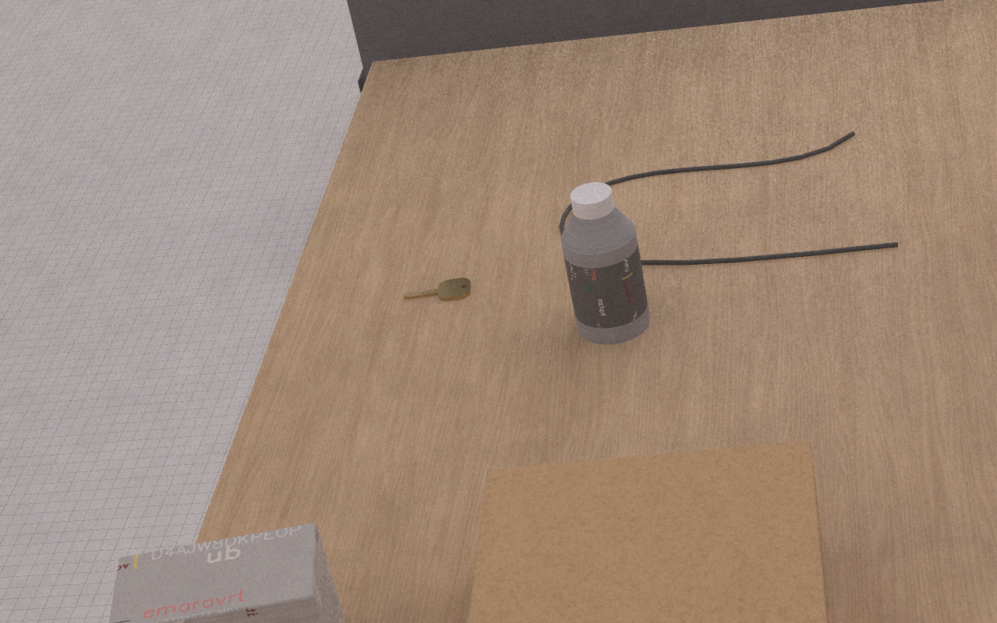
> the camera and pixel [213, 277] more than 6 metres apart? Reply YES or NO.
NO
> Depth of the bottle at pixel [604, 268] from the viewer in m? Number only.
1.39
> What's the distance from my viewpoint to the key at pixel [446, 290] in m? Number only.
1.52
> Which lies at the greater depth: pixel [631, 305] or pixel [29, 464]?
pixel [29, 464]
